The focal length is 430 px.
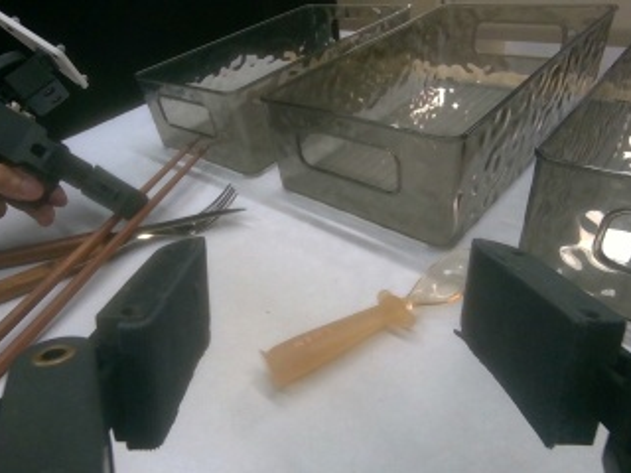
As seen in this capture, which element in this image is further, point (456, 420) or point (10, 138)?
point (10, 138)

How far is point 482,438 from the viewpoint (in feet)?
0.58

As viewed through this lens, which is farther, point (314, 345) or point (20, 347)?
point (20, 347)

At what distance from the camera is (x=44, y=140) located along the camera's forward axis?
0.27 meters

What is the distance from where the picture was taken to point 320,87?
350mm

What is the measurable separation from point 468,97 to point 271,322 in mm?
323

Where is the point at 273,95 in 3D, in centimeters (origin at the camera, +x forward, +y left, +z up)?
(31.2, 3.1, 10.3)

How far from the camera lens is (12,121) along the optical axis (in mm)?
268

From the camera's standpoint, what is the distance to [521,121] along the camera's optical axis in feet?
0.91

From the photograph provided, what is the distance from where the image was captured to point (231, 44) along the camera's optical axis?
479 millimetres

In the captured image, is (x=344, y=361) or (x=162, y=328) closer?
(x=162, y=328)

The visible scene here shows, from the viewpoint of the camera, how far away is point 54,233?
346 mm

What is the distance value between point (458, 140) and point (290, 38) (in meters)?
0.39

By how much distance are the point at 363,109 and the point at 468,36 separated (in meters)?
0.14

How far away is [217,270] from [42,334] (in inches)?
4.46

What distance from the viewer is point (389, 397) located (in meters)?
0.20

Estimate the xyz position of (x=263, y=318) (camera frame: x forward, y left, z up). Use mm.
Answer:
(244, 30, -47)
